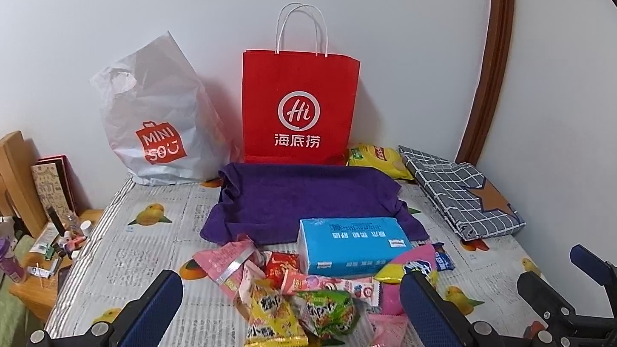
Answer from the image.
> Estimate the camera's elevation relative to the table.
It's 29 cm up.
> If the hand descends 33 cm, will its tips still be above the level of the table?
no
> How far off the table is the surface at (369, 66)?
Its height is 26 cm.
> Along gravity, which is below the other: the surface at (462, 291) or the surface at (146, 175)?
The surface at (462, 291) is lower.
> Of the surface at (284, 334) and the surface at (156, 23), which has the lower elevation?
The surface at (284, 334) is lower.
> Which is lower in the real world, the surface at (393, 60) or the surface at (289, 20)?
It's the surface at (393, 60).
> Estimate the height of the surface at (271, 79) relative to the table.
It's 22 cm up.
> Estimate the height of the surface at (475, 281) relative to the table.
Its height is 0 cm.
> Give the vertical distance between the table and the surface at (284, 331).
It's 3 cm up.
